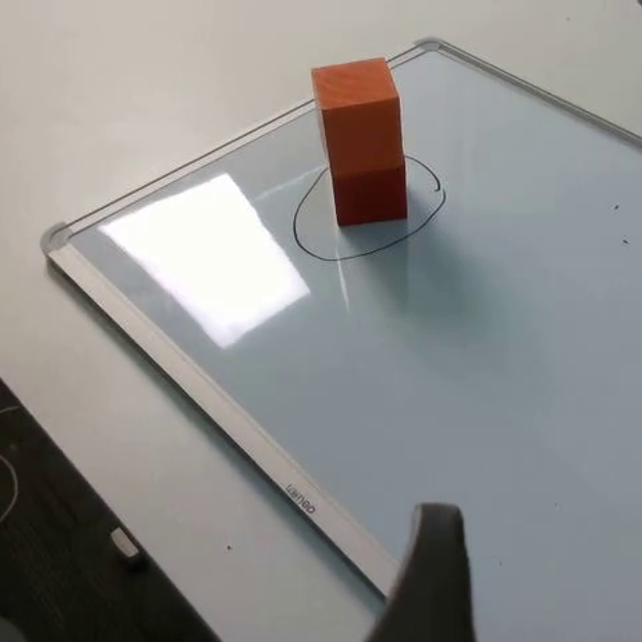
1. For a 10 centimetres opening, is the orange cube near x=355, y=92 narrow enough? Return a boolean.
true
